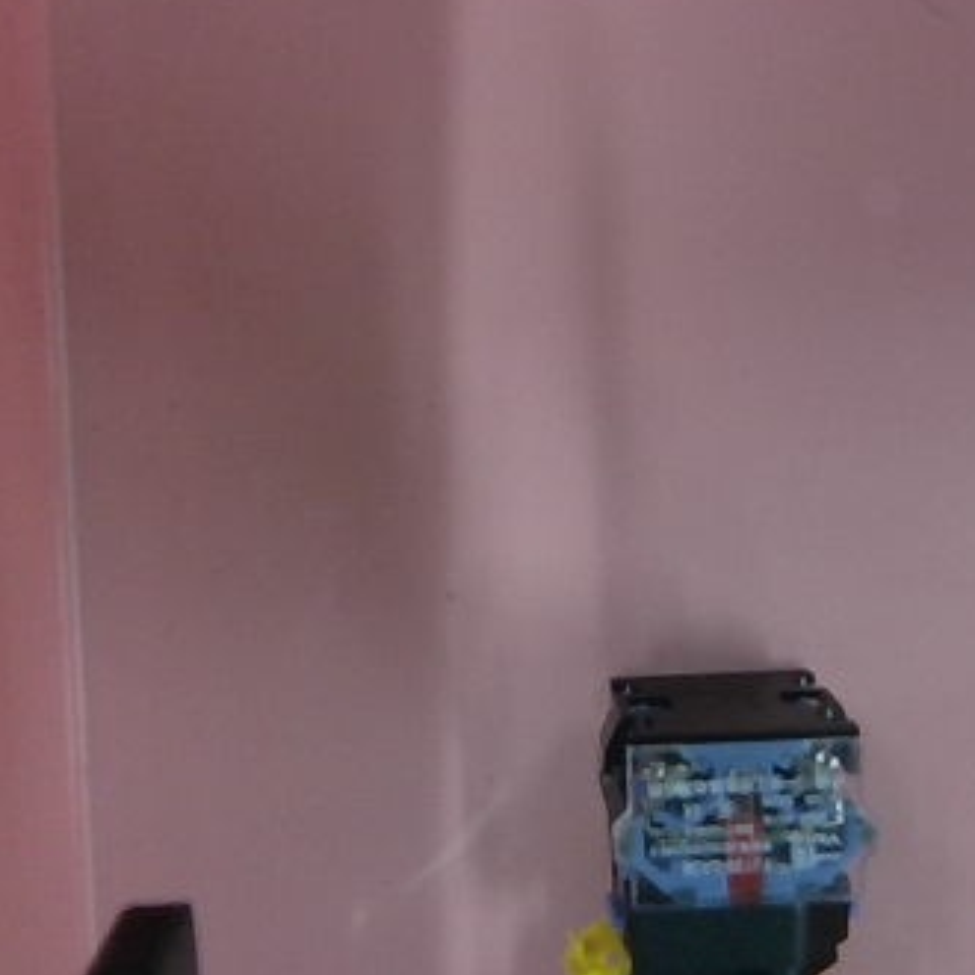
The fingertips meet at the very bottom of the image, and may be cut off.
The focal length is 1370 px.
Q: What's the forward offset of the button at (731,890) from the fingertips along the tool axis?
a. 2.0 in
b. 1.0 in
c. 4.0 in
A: b
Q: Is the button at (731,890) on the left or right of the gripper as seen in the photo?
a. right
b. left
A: a
